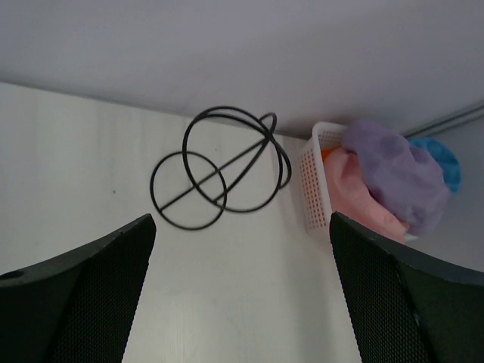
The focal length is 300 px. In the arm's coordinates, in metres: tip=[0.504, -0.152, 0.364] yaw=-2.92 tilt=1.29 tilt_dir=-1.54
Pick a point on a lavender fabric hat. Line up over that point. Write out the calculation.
Lavender fabric hat: at (402, 175)
Going straight down, the gripper lands at: (113, 266)
Error right in the picture ≈ 0.404 m
Error up in the picture ≈ 0.150 m
Picture right, in the arm's axes = (cos(yaw), sin(yaw)) = (cos(-2.92), sin(-2.92)) = (-0.976, -0.220)
Picture up, in the arm's axes = (-sin(yaw), cos(yaw)) = (0.220, -0.976)
Move = error right × picture right + error up × picture up = 0.404 × (-0.976, -0.220) + 0.150 × (0.220, -0.976) = (-0.361, -0.235) m
Target = tip + move = (0.504, -0.152) + (-0.361, -0.235) = (0.143, -0.387) m
Distance to move = √((-0.361)² + (-0.235)²) = 0.431 m
Lined up already (within 0.02 m)? 0.431 ≥ 0.02, so no
